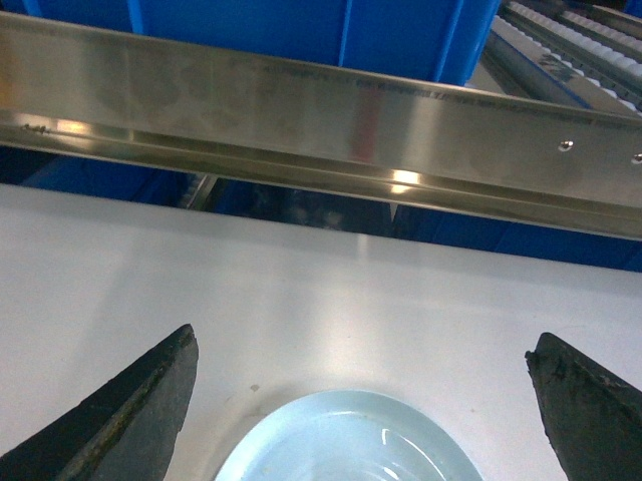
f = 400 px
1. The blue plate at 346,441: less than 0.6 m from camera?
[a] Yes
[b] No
[a]
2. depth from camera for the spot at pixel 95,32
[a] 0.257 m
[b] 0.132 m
[a]
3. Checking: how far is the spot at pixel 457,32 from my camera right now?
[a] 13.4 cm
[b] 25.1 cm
[b]
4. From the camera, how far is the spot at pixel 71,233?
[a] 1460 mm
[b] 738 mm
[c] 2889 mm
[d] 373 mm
[d]
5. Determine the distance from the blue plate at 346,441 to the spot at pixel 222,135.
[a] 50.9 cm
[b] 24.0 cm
[b]
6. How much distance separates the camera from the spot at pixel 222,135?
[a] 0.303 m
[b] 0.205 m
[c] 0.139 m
[a]
